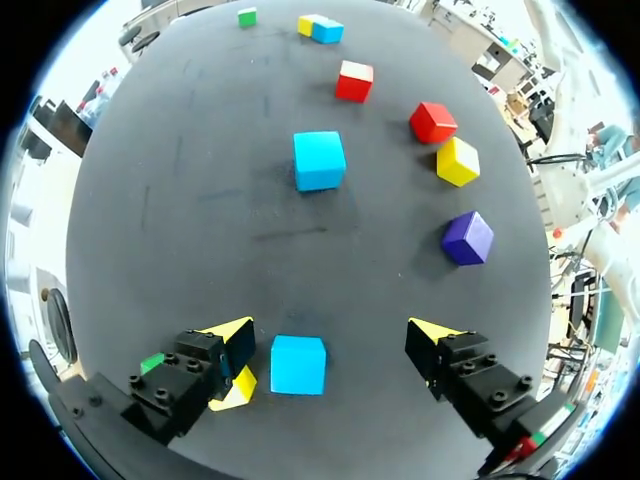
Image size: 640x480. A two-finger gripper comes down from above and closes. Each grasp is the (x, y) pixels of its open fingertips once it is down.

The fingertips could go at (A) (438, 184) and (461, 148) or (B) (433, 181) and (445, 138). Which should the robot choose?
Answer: A

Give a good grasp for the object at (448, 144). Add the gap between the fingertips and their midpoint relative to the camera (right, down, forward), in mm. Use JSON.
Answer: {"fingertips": [[423, 165], [477, 182]], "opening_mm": 70, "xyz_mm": [116, -66, 164]}

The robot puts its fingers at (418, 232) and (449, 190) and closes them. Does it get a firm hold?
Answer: No

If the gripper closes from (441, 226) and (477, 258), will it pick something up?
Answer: Yes

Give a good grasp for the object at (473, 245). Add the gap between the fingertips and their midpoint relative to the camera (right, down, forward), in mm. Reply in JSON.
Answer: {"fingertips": [[434, 260], [466, 205]], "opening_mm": 67, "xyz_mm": [102, -12, 154]}

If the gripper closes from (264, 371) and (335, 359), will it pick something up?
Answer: Yes

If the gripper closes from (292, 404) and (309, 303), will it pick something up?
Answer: Yes

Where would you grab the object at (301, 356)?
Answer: [[258, 356], [337, 360]]

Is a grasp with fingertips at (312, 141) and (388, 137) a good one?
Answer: No

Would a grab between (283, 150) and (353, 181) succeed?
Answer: Yes

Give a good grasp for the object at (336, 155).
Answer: [[279, 171], [351, 165]]

